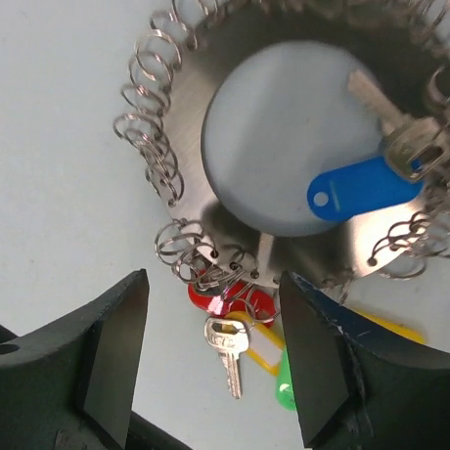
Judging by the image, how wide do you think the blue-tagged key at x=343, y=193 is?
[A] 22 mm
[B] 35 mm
[A]
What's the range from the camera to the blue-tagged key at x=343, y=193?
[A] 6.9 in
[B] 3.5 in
[A]
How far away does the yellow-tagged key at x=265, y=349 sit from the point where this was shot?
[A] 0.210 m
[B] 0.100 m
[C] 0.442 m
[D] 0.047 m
[A]
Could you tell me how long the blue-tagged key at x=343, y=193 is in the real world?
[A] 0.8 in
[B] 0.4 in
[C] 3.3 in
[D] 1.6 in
[D]
